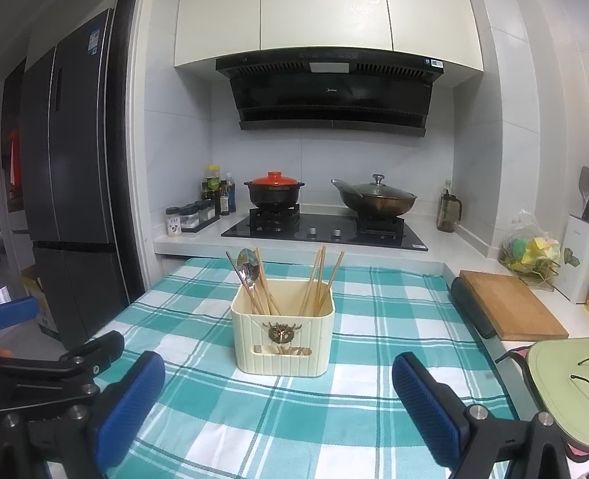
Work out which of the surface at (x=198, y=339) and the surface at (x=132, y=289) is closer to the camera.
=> the surface at (x=198, y=339)
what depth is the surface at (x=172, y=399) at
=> approx. 0.354 meters
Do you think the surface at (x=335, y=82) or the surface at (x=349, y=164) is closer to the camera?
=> the surface at (x=335, y=82)
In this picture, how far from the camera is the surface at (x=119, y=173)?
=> approx. 0.820 meters
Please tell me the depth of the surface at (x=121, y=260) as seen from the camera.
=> approx. 0.926 meters
